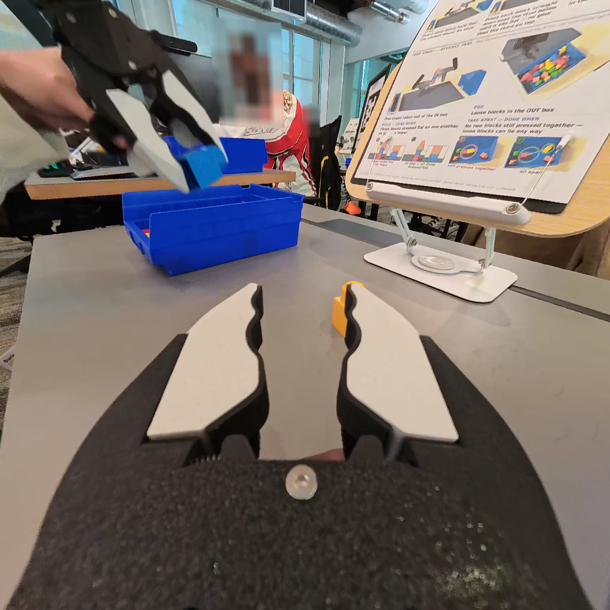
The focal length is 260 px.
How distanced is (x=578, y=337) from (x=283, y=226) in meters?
0.46

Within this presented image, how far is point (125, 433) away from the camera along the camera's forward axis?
61 millimetres

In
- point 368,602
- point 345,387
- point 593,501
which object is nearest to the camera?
point 368,602

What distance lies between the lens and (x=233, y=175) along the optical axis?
817 millimetres

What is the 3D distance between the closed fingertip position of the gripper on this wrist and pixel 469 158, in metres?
0.34

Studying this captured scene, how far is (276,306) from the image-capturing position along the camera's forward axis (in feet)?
1.14

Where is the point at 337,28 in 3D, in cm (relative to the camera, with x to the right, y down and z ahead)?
(58.1, -492.9, 456.6)

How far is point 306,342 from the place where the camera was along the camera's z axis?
0.28m

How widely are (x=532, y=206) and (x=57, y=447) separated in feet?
1.60

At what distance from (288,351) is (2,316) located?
2.22 meters

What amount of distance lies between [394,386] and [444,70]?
0.49m

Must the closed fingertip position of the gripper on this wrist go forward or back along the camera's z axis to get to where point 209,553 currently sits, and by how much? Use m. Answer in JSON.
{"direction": "back", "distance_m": 0.103}

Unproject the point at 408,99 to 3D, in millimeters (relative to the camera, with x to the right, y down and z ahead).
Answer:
(160, -317, 395)

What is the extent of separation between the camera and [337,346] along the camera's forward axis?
280 millimetres

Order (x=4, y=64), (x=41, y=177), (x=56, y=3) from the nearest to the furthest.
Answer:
(x=56, y=3) < (x=4, y=64) < (x=41, y=177)

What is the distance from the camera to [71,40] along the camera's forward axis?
20.3cm

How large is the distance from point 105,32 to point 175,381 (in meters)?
0.32

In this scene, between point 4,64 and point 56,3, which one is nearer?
point 56,3

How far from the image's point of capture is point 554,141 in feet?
0.92

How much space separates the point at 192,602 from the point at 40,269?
588 millimetres

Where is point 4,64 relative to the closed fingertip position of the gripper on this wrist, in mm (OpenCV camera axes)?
(-272, -208, 88)

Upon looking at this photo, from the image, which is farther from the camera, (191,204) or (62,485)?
(191,204)

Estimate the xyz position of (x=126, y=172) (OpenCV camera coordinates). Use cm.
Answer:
(-47.4, -35.2, 67.9)

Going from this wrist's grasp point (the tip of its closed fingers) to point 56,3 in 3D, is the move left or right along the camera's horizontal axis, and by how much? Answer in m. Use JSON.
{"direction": "left", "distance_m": 0.193}

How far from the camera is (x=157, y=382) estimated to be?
7.3 cm

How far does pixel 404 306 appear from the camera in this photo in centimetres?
35.4

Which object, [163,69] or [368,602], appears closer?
[368,602]
